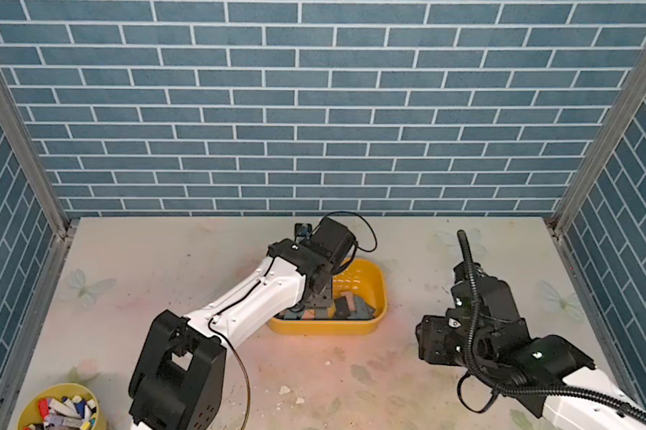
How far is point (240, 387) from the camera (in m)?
0.966
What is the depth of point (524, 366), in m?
0.564
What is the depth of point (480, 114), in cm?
105.1
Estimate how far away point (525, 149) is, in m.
1.119
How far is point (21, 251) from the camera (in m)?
1.110
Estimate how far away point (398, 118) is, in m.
1.054
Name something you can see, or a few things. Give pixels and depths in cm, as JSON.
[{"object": "yellow cup of pens", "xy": [60, 426], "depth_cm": 80.6}]
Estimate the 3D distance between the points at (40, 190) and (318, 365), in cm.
73.6
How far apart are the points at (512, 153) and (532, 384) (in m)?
0.712
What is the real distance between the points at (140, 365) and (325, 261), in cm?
28.6
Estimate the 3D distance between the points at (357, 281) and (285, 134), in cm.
34.1
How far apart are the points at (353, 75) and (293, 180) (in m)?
0.275
